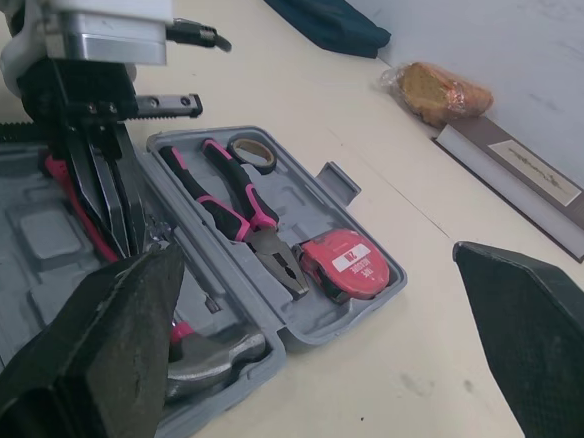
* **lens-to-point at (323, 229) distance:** 30.9 cm
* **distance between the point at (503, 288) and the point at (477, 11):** 77.8 cm
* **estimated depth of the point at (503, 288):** 7.8 cm
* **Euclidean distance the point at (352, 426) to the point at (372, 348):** 5.7 cm
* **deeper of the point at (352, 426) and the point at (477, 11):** The point at (477, 11)
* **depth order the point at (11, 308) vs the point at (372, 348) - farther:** The point at (372, 348)
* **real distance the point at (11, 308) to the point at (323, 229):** 20.2 cm
